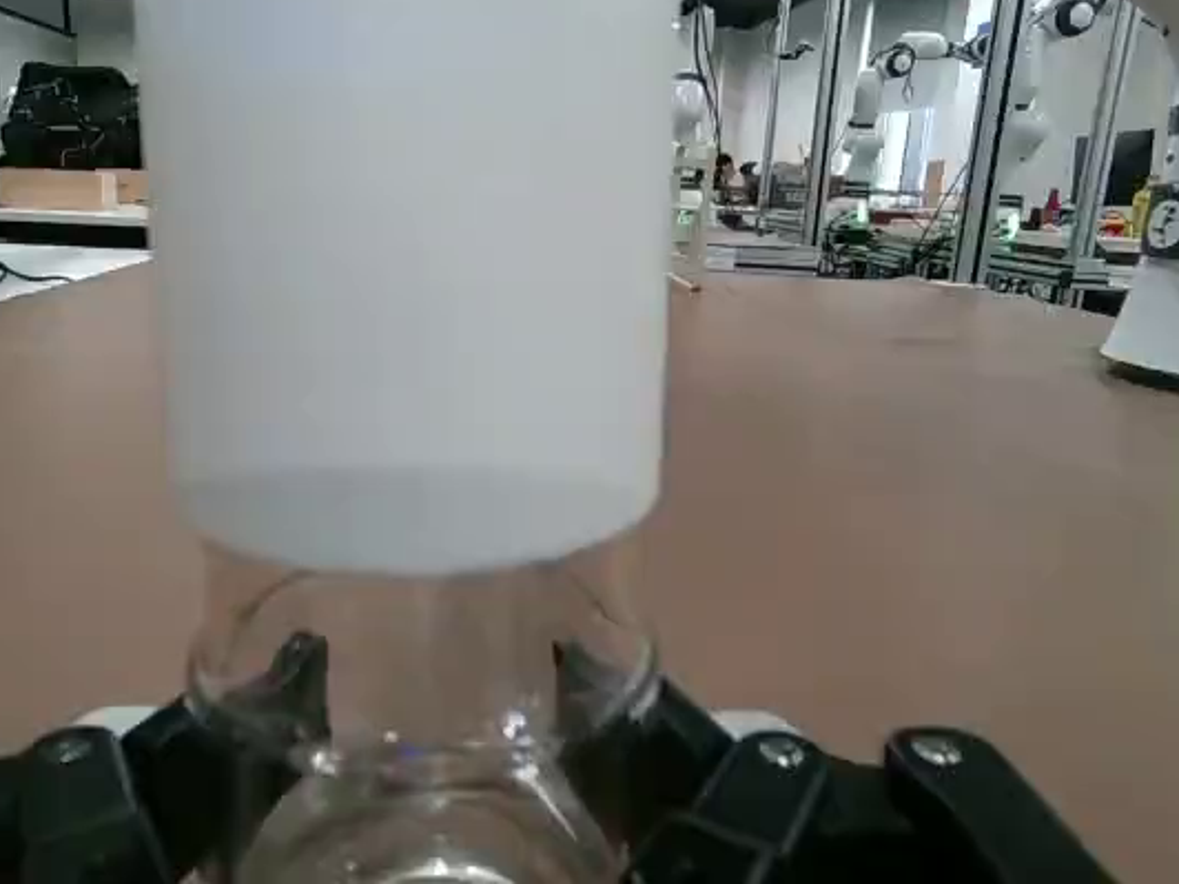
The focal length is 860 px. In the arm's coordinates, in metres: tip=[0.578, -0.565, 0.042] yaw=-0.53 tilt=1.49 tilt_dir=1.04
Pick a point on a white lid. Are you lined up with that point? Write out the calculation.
White lid: at (406, 176)
Where the gripper would land, going straight down: (445, 877)
Error right in the image: about -0.004 m
Error up in the image: about -0.050 m (measured in the arm's xy plane; from this camera angle, the point appears above the landing spot)
Image right, in the arm's axes = (cos(yaw), sin(yaw)) = (cos(-0.53), sin(-0.53)) = (0.863, -0.506)
Image up, in the arm's axes = (-sin(yaw), cos(yaw)) = (0.506, 0.863)
Move = error right * image right + error up * image up = -0.004 * (0.863, -0.506) + (-0.050) * (0.506, 0.863) = (-0.029, -0.041) m
New position = tip + move = (0.578, -0.565) + (-0.029, -0.041) = (0.549, -0.606) m
Distance to move = sqrt((-0.029)^2 + (-0.041)^2) = 0.050 m
Lined up (within 0.02 m)? 0.050 >= 0.02, so no
